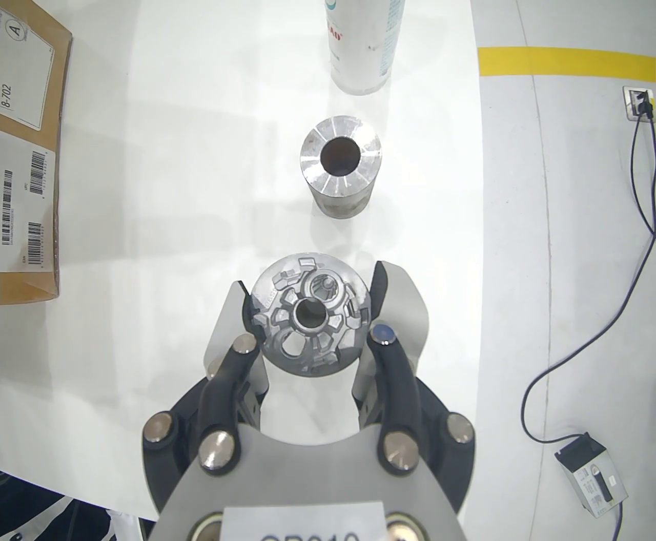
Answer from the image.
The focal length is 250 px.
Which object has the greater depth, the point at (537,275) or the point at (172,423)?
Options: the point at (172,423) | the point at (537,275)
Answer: the point at (537,275)
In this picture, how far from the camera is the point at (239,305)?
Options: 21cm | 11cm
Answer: 11cm
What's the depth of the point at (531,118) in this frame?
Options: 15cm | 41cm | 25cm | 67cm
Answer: 67cm
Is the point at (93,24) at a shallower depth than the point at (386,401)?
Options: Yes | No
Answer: No
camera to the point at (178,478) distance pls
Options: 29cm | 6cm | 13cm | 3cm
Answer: 6cm
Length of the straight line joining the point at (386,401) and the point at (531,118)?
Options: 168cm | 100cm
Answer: 100cm
